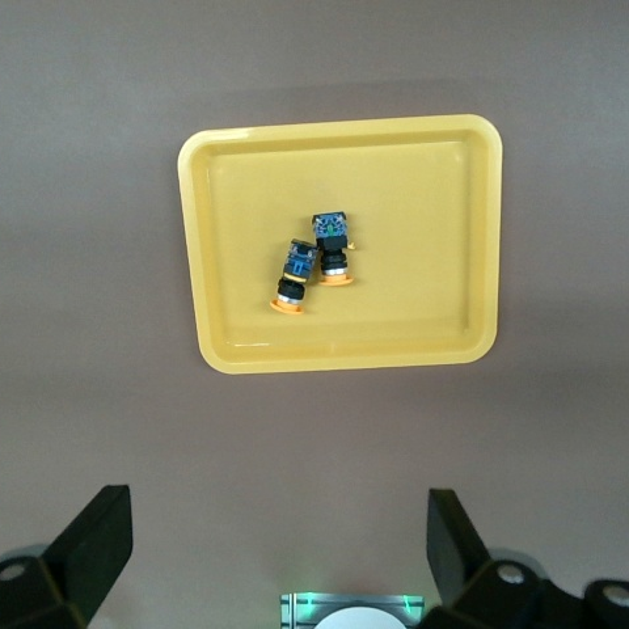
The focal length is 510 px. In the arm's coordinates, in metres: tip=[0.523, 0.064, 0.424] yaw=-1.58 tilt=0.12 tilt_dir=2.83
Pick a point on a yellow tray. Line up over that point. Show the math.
Yellow tray: pixel (421, 236)
Where the gripper would land: (318, 284)
Error right in the picture ≈ 0.115 m
Error up in the picture ≈ 0.053 m
Picture right, in the arm's axes = (cos(yaw), sin(yaw)) = (cos(-1.58), sin(-1.58)) = (-0.009, -1.000)
Picture up, in the arm's axes = (-sin(yaw), cos(yaw)) = (1.000, -0.009)
Move = error right · picture right + error up · picture up = 0.115 · (-0.009, -1.000) + 0.053 · (1.000, -0.009) = (0.052, -0.115) m
Target = tip + move = (0.523, 0.064) + (0.052, -0.115) = (0.575, -0.051) m
Distance to move = √(0.052² + (-0.115)²) = 0.126 m
Lined up before the move (within 0.02 m)? 0.126 ≥ 0.02, so no
